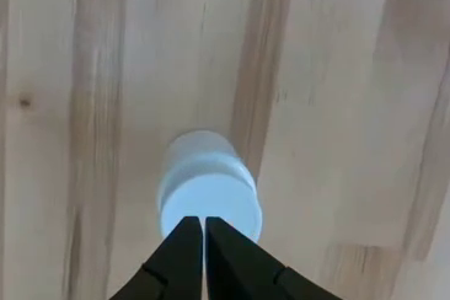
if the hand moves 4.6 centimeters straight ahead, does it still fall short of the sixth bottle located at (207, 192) no
